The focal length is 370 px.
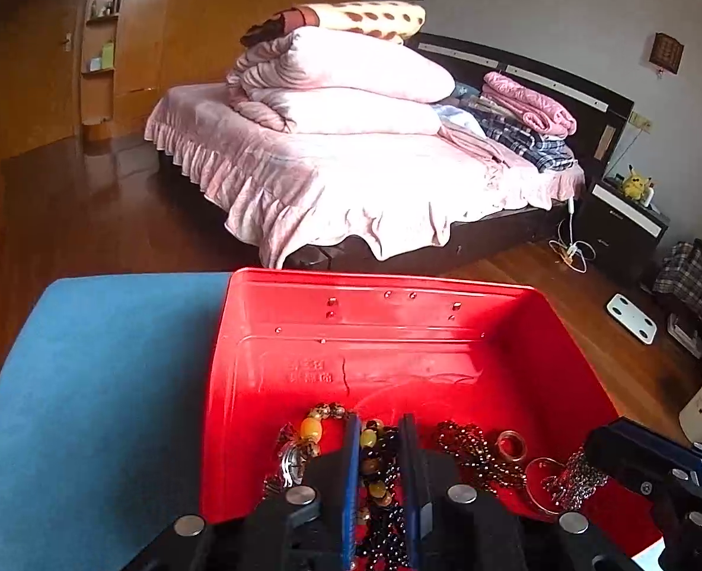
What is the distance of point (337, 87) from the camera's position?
932mm

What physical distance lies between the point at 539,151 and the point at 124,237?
183.4 centimetres

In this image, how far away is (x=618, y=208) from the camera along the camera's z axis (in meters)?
1.555

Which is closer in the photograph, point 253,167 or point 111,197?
point 253,167

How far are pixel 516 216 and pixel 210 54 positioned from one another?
276.3cm

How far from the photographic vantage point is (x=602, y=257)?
5.579ft

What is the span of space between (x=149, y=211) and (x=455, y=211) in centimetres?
137.6

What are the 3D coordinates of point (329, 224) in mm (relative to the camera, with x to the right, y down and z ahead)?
(-51, -146, 858)

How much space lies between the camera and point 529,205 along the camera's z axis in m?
1.480

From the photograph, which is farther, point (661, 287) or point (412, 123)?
point (661, 287)

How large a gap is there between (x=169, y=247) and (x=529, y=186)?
1517mm

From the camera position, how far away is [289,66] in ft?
2.721

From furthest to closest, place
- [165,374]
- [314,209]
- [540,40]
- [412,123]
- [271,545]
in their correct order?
[540,40], [412,123], [314,209], [165,374], [271,545]

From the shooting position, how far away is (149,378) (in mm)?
231

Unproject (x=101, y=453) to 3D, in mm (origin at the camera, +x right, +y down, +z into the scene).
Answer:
(-166, 101, 178)

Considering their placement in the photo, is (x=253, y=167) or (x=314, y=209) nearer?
(x=314, y=209)

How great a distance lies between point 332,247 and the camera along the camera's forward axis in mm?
893

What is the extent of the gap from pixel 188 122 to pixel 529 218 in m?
1.576

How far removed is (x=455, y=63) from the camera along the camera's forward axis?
2390mm

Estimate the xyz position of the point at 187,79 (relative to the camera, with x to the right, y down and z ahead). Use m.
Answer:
(-1.403, -1.777, 2.513)

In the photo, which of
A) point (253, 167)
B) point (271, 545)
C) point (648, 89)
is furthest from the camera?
point (648, 89)

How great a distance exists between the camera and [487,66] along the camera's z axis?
2.204 metres

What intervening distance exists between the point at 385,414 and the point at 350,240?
0.694m
